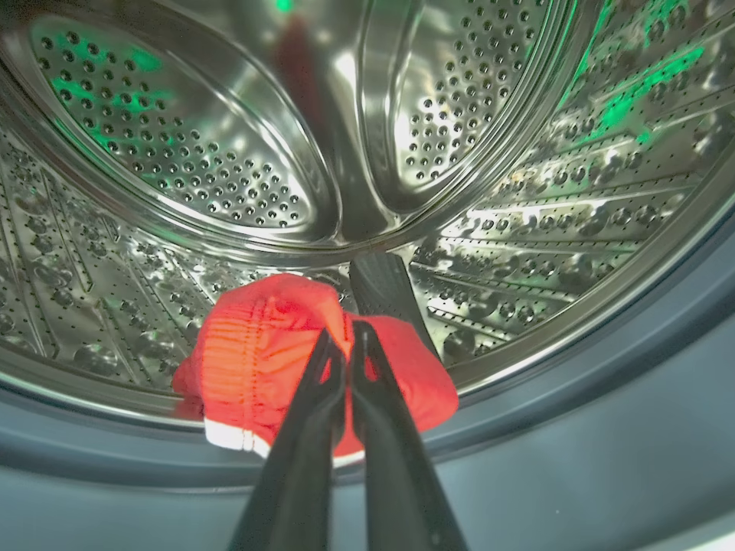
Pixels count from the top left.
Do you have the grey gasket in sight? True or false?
true
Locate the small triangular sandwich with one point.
not in this picture
